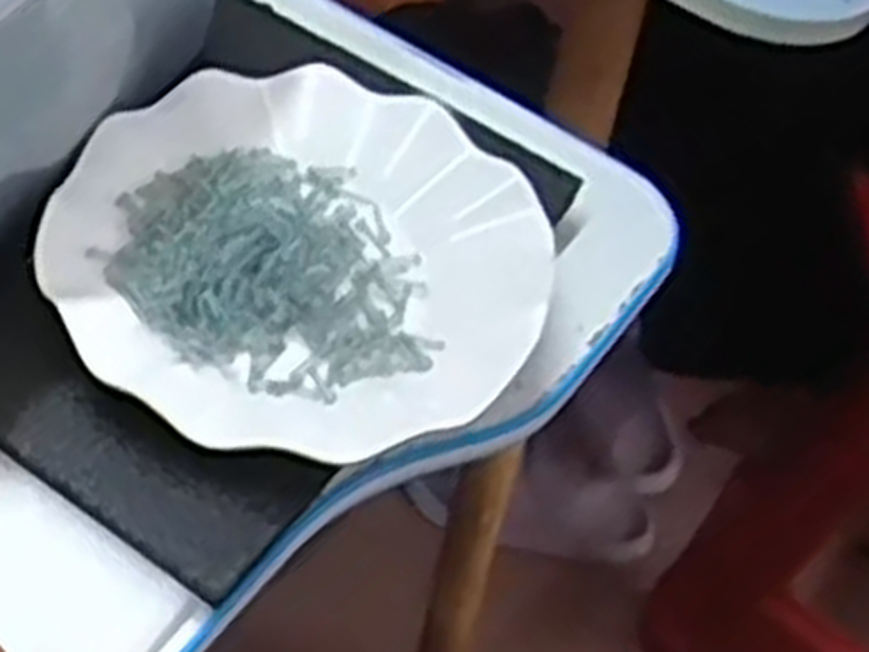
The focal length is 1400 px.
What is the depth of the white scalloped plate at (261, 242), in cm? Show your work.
Opposite edges: (32, 264), (555, 264)
True size ≈ 19.8 cm
Size in pixels = 555 - 32 = 523 px
Depth = focal length × true size / size in pixels = 1400 × 19.8 / 523 = 53.0 cm
